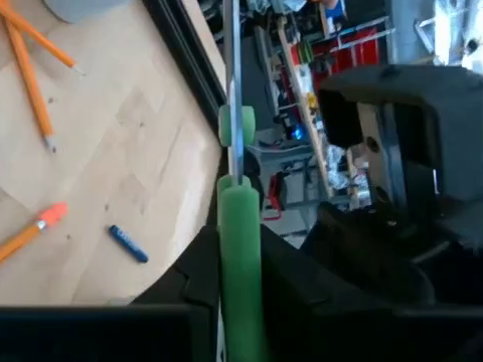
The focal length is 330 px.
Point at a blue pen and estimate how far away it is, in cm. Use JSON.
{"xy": [122, 237], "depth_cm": 29.8}
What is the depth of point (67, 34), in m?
0.283
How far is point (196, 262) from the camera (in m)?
0.076
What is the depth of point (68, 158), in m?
0.264
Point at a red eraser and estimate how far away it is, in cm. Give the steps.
Position in the image: (54, 212)
Opposite edges: (45, 221), (65, 203)
Size in the image = sqrt((65 - 45)**2 + (221 - 203)**2) = 27 px
Physical size ~ 2.0 cm
Distance from the camera = focal length * physical size / size in the image = 330 * 2.0 / 27 = 24.4 cm
